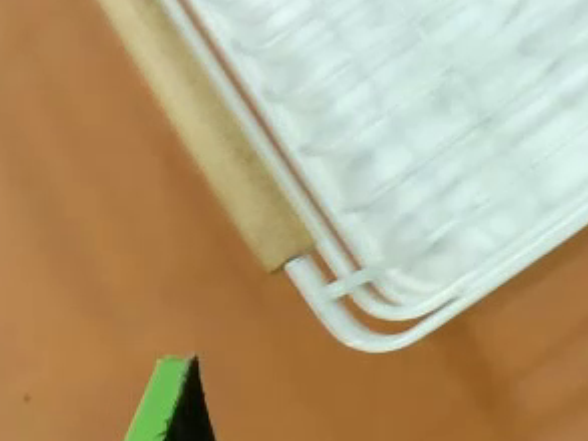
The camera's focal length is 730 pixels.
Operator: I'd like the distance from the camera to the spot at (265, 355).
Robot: 31.1 cm
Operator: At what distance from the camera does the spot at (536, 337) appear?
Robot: 28.4 cm
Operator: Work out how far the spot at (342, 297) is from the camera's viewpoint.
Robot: 29.1 cm
